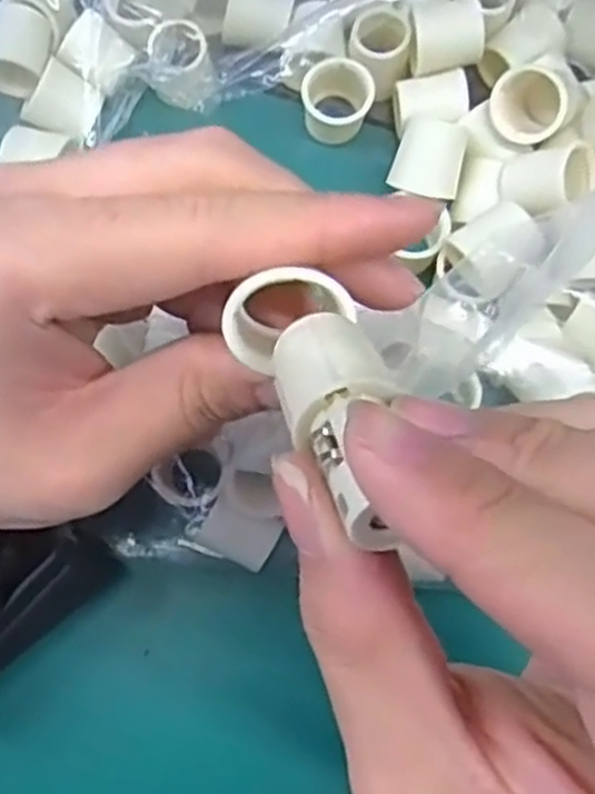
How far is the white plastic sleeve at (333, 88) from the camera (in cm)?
29.2
